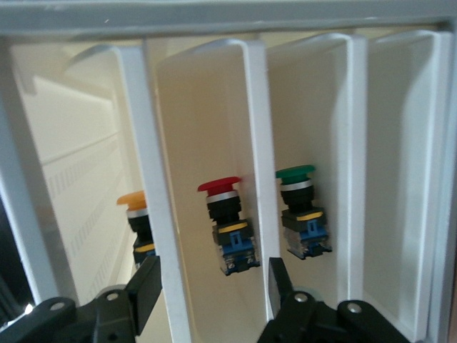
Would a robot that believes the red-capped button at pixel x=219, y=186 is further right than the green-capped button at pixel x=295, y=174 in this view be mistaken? yes
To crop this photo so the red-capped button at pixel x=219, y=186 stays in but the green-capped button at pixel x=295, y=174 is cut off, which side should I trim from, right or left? right
